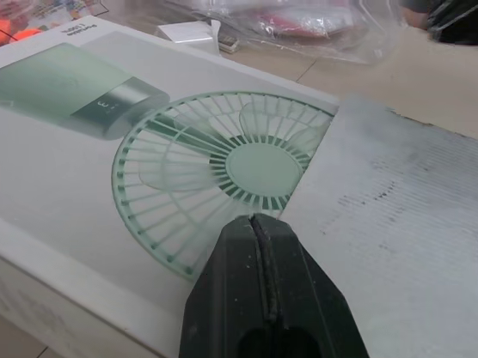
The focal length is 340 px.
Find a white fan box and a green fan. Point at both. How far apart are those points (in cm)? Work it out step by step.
White fan box: pixel (52, 257), depth ~ 9.7 cm
Green fan: pixel (212, 158), depth ~ 13.3 cm
Difference in the image plane ~ 5.5 cm
Depth difference = 13.3 - 9.7 = 3.6 cm
Straight-line distance = sqrt(difference in the image plane**2 + depth difference**2) = sqrt(5.5**2 + 3.6**2) = 6.6 cm
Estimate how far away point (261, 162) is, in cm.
13.6
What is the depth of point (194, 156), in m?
0.133
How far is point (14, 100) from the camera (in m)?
0.141
